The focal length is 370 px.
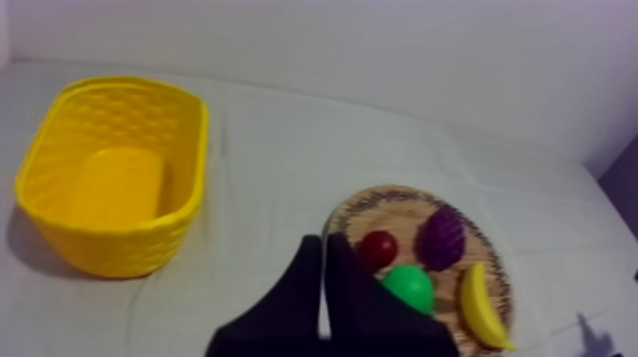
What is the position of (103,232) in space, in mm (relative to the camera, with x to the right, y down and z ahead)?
(-178, 42, 265)

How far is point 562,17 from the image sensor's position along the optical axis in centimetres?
69.3

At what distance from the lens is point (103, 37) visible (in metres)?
0.569

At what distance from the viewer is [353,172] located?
2.077 feet

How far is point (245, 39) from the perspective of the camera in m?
0.644

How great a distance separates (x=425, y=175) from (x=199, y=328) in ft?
1.694

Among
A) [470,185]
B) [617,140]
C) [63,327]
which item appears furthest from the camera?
[617,140]

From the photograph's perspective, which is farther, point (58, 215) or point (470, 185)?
point (470, 185)

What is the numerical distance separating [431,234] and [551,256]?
35.3cm

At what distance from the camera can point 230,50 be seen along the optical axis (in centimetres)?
65.4

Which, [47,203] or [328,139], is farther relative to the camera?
[328,139]

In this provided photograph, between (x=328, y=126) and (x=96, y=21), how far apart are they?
1.646ft

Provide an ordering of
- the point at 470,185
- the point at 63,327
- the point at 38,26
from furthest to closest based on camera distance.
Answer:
the point at 470,185
the point at 38,26
the point at 63,327

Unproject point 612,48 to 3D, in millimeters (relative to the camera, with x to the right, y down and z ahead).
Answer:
(867, -391, 770)

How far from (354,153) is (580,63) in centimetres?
73.6

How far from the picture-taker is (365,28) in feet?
2.204

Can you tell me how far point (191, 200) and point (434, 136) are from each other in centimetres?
65.4

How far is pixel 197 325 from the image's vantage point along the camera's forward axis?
35.6cm

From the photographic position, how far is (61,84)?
525 millimetres

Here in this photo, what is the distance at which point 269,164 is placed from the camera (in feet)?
1.896

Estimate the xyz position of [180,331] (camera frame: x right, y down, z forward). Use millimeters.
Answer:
(-144, 158, 343)

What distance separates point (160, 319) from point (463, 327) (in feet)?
1.300
